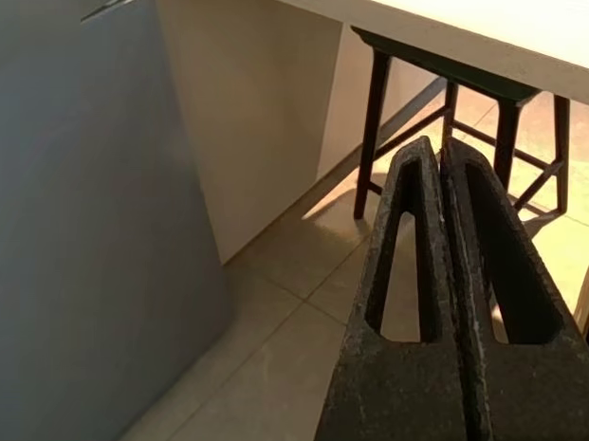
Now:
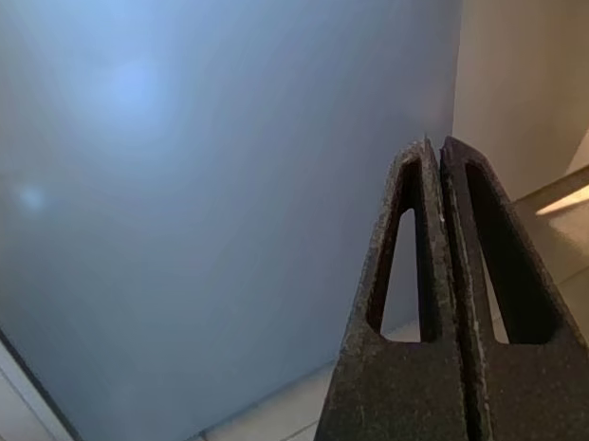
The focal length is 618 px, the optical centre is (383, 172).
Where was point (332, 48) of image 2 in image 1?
[74, 151]
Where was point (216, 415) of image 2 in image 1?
out of view
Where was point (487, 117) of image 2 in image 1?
[233, 156]
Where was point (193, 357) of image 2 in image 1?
[22, 436]
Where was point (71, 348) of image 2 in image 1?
out of view
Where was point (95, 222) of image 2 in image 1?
out of view
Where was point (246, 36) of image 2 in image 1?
out of view
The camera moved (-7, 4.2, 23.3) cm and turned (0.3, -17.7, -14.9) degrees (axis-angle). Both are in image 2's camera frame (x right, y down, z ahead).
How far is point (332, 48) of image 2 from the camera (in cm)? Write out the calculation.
Same point in image 1: (74, 151)
Lens distortion: small
Corrected for the turn = (74, 151) rotated by (-0.3, 17.7, 14.9) degrees = (298, 108)
Parallax in y = 108 - 48 = 60 px
Pixels from centre = 108 - 172 = -64 px
Depth = (focal length · move down - pixels from centre · move ahead) / parallax = (618 · 4.2 - (-64) · 23.3) / 60 = (2595.6 - (-1491.2)) / 60 = 4086.8 / 60 = 68.1 cm
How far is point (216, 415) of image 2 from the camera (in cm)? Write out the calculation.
Same point in image 1: out of view, so can't triangulate
Depth ≈ 96.9 cm
